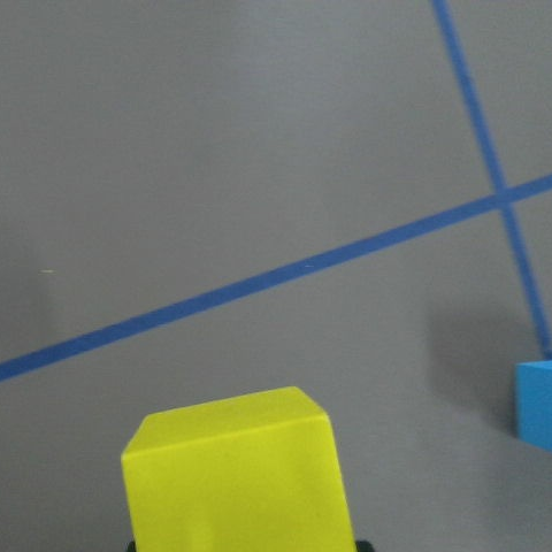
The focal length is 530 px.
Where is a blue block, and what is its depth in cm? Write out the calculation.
Pixel: (545, 421)
Edges: (547, 361), (547, 450)
Apparent size = 450 - 361 = 89 px
Actual size ~ 5.4 cm
Depth = focal length * actual size / apparent size = 530 * 5.4 / 89 = 32.2 cm
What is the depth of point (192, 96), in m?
0.321
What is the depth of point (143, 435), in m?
0.146
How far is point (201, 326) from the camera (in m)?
0.317
